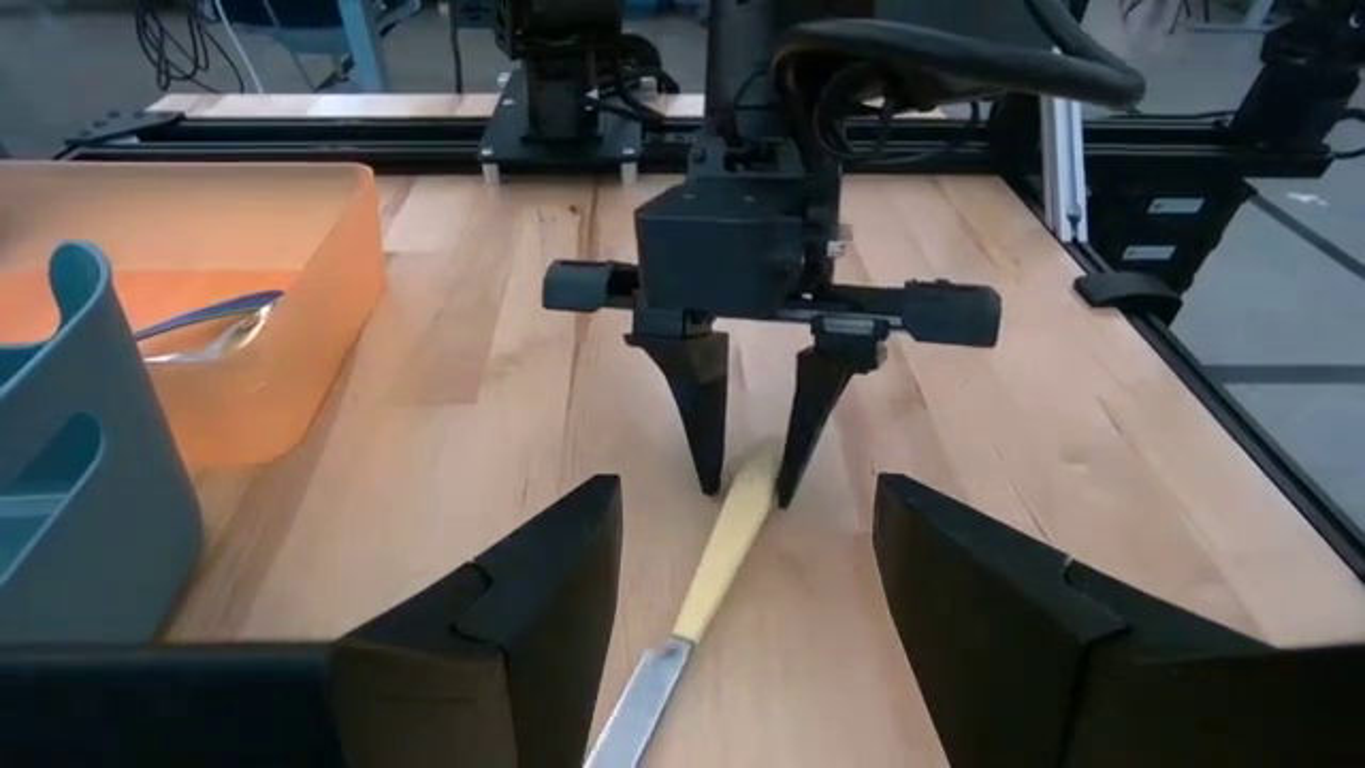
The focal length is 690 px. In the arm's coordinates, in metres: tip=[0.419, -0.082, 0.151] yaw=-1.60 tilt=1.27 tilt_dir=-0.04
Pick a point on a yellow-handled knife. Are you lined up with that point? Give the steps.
Yellow-handled knife: pixel (715, 560)
Going straight down, the gripper lands: below the image
Error right in the image ≈ 0.004 m
Error up in the image ≈ 0.105 m
Image right, in the arm's axes = (cos(yaw), sin(yaw)) = (cos(-1.60), sin(-1.60)) = (-0.029, -1.000)
Image up, in the arm's axes = (-sin(yaw), cos(yaw)) = (1.000, -0.029)
Move = error right · image right + error up · image up = 0.004 · (-0.029, -1.000) + 0.105 · (1.000, -0.029) = (0.105, -0.007) m
Goal = tip + move = (0.419, -0.082) + (0.105, -0.007) = (0.524, -0.089) m
Distance to move = √(0.105² + (-0.007)²) = 0.105 m
Lined up (within 0.02 m)? 0.105 ≥ 0.02, so no
